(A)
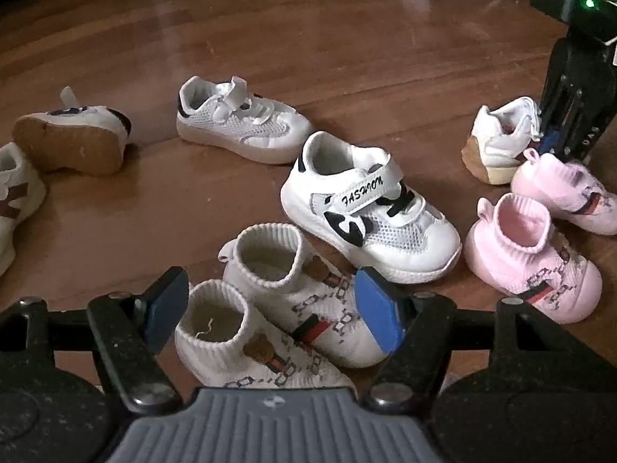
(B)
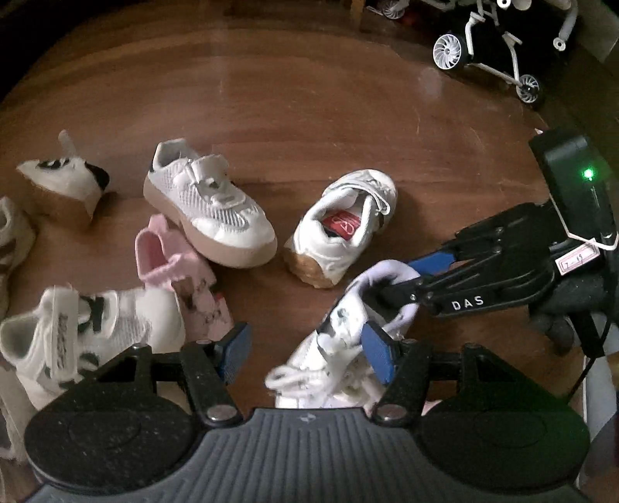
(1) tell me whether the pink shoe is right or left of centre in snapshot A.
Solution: right
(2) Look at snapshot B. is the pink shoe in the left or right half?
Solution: left
